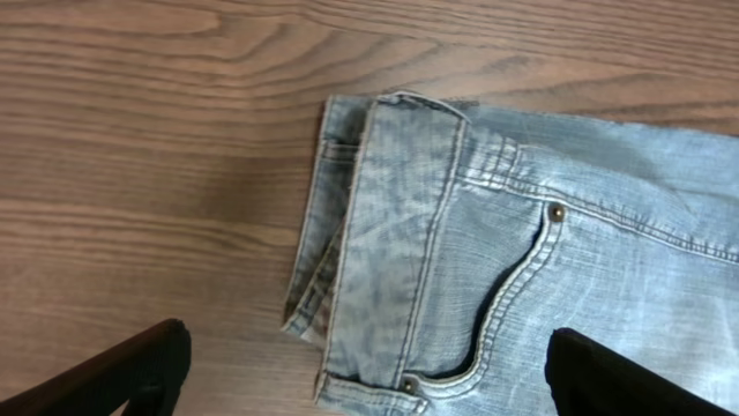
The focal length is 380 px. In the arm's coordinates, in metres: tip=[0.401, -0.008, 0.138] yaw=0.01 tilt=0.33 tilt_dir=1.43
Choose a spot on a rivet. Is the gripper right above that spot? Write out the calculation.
Rivet: pixel (557, 214)
Where the gripper would land: (357, 232)
Offset right in the picture: about 0.121 m
Offset up in the picture: about 0.014 m
Picture right, in the arm's axes = (cos(yaw), sin(yaw)) = (cos(0.01), sin(0.01)) = (1.000, 0.010)
Picture up, in the arm's axes = (-sin(yaw), cos(yaw)) = (-0.010, 1.000)
Move = offset right * picture right + offset up * picture up = 0.121 * (1.000, 0.010) + 0.014 * (-0.010, 1.000) = (0.121, 0.015) m
New position = tip + move = (0.401, -0.008) + (0.121, 0.015) = (0.522, 0.007) m
Length of the move = sqrt(0.121^2 + 0.015^2) = 0.122 m
Lined up (within 0.02 m)? 0.122 >= 0.02, so no
